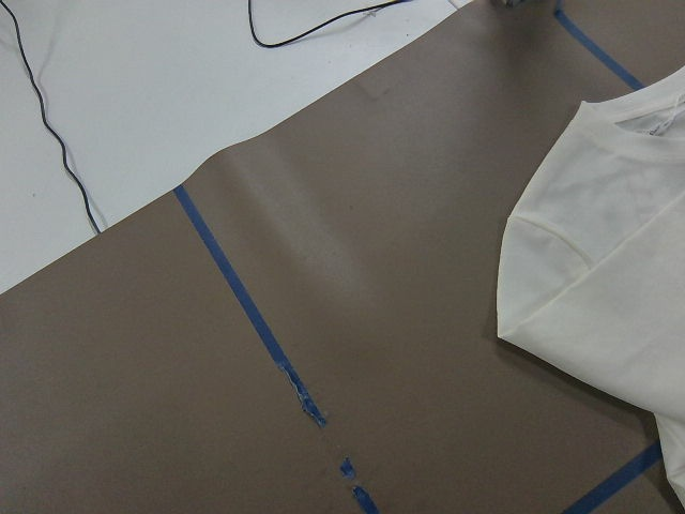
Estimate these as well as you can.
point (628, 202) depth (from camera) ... 409 mm
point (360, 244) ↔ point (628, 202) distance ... 224 mm
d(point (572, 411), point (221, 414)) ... 264 mm
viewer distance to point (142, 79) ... 656 mm
